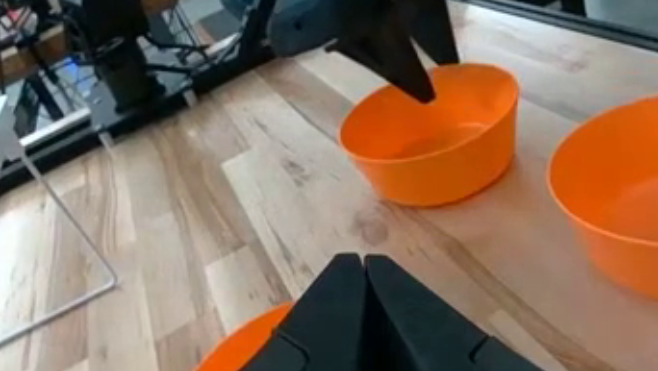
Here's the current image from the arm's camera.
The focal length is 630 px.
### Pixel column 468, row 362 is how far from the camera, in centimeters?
The depth is 6.8 cm.

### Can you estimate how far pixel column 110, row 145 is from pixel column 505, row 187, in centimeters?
Around 48.7 cm, point to point.

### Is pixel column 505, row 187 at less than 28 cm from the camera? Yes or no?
no

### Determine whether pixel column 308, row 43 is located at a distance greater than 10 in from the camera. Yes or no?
yes

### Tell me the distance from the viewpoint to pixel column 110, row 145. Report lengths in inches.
Looks like 28.1 in.

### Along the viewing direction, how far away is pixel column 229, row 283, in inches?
Approximately 16.2 in.

